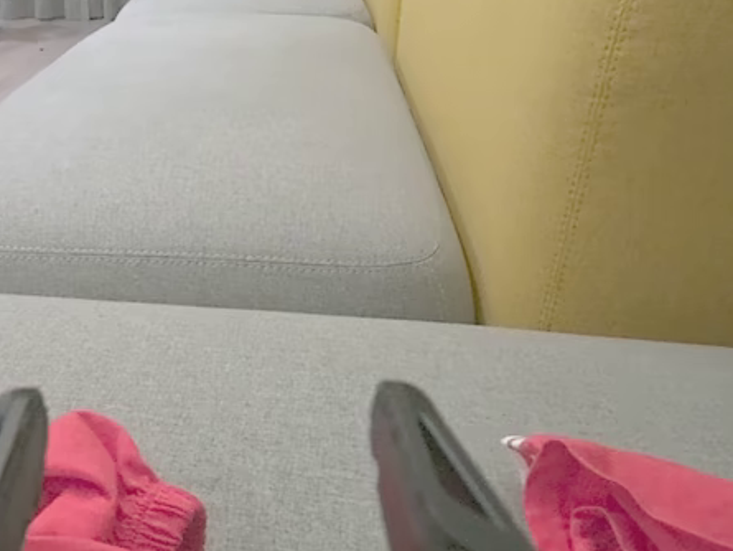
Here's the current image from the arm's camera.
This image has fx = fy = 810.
- depth from camera for the spot at <559, 314>
- The spot at <559, 314> is at a depth of 64.3 cm.
- depth from camera for the spot at <407, 80>
- The spot at <407, 80> is at a depth of 129.7 cm.
- depth from camera for the spot at <269, 80>
- The spot at <269, 80> is at a depth of 105.7 cm.
- depth from camera for the spot at <88, 117>
- The spot at <88, 117> is at a depth of 85.9 cm.
- depth from camera for the spot at <410, 329>
- The spot at <410, 329> is at a depth of 49.1 cm.
- depth from camera for the spot at <689, 162>
- The spot at <689, 162> is at a depth of 58.1 cm.
- What is the depth value of the spot at <10, 190>?
- The spot at <10, 190> sits 69.0 cm from the camera.
- Next, the distance between the spot at <407, 80> and the spot at <269, 80>.
- A string stretched from the spot at <407, 80> to the spot at <269, 80> would measure 30.4 cm.
